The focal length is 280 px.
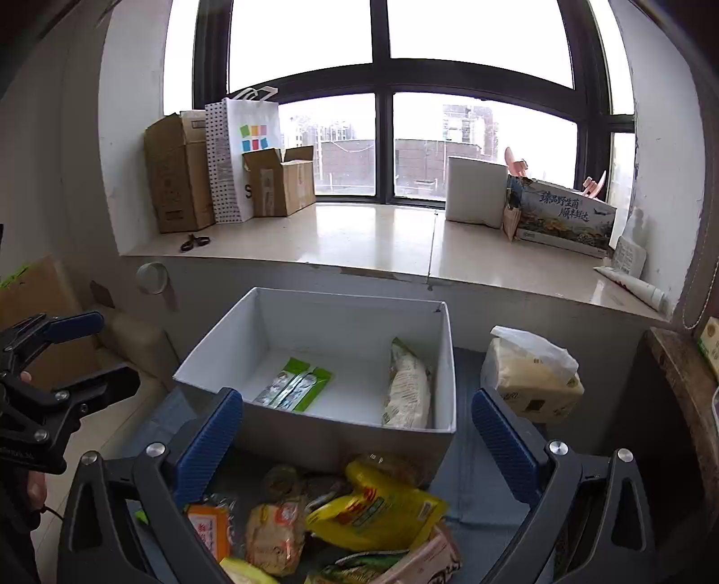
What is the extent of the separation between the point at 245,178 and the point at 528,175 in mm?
905

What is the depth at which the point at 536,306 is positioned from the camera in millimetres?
373

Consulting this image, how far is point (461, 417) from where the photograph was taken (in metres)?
0.337

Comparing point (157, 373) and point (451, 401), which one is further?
point (157, 373)

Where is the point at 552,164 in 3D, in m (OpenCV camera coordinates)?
(0.681, -0.502, 0.663)

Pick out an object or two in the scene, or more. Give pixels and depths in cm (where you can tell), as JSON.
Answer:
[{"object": "tissue pack", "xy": [530, 382], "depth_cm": 28.3}, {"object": "printed carton", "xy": [561, 215], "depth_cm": 51.9}, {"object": "green snack packet", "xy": [294, 384], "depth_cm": 37.9}, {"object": "orange pack", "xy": [209, 528], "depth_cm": 19.4}, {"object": "window sill", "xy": [382, 242]}, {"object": "paper bag", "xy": [228, 165], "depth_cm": 66.5}]

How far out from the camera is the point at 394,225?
0.653 metres

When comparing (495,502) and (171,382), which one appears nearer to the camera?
(495,502)

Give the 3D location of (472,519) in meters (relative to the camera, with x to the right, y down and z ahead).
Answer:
(0.127, 0.225, 0.215)

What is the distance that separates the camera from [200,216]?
720 mm

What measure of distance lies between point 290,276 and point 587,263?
2.238 feet

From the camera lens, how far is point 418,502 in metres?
0.212

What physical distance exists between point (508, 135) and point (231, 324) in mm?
959

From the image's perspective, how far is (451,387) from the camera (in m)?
0.247

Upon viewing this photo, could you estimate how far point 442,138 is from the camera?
75.2 cm

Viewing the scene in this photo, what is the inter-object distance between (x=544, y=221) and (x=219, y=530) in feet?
2.765

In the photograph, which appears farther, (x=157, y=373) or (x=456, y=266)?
(x=157, y=373)

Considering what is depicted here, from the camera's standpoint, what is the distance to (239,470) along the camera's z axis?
27.7 cm
